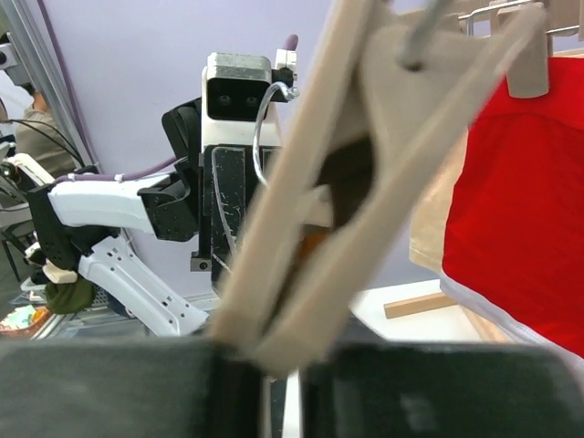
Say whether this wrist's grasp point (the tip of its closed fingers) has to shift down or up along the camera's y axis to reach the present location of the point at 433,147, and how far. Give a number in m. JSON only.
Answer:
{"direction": "up", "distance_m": 0.029}

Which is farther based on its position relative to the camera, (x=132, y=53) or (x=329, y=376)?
(x=132, y=53)

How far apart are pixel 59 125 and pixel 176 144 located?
1.659ft

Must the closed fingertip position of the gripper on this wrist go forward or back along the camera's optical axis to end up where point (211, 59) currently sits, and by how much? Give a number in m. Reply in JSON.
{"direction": "forward", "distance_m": 0.104}

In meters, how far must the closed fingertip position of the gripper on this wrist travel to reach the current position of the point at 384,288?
0.68

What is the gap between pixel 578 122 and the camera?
244 millimetres

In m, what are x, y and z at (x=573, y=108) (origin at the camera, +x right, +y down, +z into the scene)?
(0.175, -0.069, 0.244)

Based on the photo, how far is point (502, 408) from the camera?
3.1 cm

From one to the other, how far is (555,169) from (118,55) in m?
0.69

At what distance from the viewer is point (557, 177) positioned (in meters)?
0.27

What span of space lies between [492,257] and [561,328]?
0.236 feet

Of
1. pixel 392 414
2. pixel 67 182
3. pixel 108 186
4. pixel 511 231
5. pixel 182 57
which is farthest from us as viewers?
pixel 182 57

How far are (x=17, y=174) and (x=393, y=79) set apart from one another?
1469 millimetres

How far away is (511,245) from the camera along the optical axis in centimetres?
31.5

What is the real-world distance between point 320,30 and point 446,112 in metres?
0.65

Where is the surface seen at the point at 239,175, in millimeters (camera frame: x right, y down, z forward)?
(-35, -29, 262)

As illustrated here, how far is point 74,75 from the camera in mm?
714

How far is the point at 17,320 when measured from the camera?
92.59 inches

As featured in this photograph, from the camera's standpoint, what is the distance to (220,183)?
10.34 inches

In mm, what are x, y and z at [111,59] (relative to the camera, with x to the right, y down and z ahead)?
(-321, -284, 698)

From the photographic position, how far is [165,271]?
35.26 inches

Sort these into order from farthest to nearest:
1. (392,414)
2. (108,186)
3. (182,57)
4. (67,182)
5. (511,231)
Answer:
(182,57) > (67,182) > (108,186) > (511,231) > (392,414)

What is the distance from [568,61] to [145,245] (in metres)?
0.81

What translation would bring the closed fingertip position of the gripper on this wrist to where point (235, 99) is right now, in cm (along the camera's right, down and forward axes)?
(-3.5, -9.7, 11.3)

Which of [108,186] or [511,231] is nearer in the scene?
[511,231]

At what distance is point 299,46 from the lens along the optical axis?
0.67 m

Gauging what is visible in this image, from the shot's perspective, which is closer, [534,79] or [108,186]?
[534,79]
